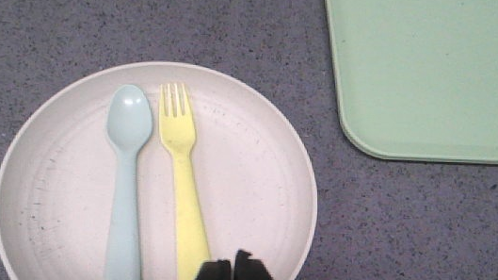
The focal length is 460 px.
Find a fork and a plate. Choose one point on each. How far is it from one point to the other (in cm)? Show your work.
Fork: pixel (177, 126), depth: about 33.7 cm
Plate: pixel (254, 176), depth: about 32.9 cm
Gap in the image plane: about 6.7 cm
Depth gap = 33.7 - 32.9 = 0.8 cm
Total distance = sqrt(gap in the image plane^2 + depth gap^2) = sqrt(6.7^2 + 0.8^2) = 6.7 cm
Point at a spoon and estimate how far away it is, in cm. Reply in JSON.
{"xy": [129, 119], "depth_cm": 33.2}
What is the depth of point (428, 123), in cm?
36.1
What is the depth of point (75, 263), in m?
0.29
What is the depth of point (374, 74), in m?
0.38
